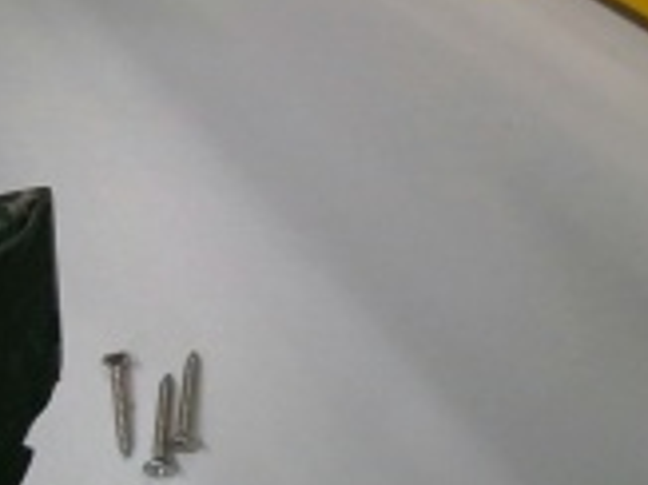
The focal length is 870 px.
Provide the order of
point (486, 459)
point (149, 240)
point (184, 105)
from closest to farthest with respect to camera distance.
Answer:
point (486, 459) < point (149, 240) < point (184, 105)

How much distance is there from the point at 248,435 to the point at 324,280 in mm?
43

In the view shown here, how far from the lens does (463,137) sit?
9.48 inches

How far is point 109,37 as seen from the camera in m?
0.283

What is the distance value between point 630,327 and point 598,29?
0.099m

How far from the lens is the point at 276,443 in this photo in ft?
0.654

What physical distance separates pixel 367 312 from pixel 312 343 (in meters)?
0.016

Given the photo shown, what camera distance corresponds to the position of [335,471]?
0.194m

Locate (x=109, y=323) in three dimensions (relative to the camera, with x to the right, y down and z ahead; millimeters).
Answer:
(-55, 21, 222)

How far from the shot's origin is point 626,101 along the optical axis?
241 millimetres

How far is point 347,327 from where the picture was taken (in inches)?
8.38

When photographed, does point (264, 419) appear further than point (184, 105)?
No

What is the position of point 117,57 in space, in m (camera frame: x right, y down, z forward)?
(-0.068, -0.060, 0.277)

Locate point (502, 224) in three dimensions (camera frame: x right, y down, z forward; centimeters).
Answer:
(4.6, -0.5, 22.4)

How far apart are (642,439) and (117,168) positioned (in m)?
0.155

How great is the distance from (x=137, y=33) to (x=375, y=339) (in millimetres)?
139

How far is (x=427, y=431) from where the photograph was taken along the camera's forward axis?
19.7cm

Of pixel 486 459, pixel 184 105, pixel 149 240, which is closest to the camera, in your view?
pixel 486 459

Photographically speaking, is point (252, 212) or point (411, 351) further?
point (252, 212)

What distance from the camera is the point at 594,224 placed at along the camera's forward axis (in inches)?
8.67

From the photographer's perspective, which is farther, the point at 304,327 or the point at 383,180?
the point at 383,180

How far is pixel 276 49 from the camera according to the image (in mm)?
270

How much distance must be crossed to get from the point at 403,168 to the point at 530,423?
3.04 inches
